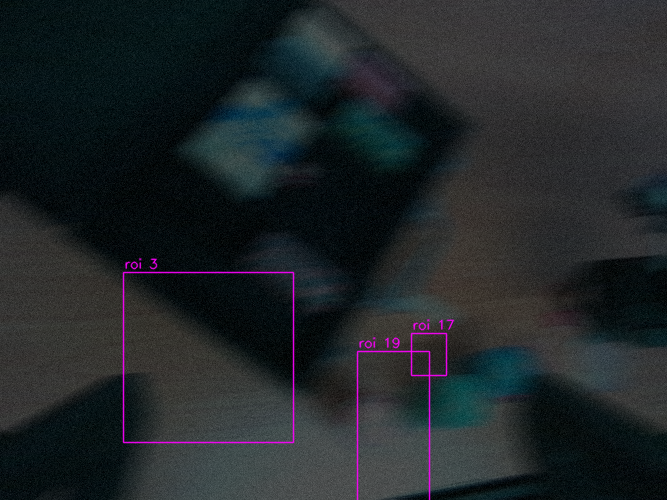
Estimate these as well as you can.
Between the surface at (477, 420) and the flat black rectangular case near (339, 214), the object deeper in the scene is the flat black rectangular case near (339, 214).
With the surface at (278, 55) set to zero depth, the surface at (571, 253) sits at 100 mm.
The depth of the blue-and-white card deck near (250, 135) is 329 mm.
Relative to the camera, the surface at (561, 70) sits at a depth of 502 mm.
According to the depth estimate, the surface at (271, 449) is 313 mm from the camera.
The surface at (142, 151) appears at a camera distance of 292 mm.
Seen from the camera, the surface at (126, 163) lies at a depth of 286 mm.
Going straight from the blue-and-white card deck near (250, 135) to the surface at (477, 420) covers 284 mm.
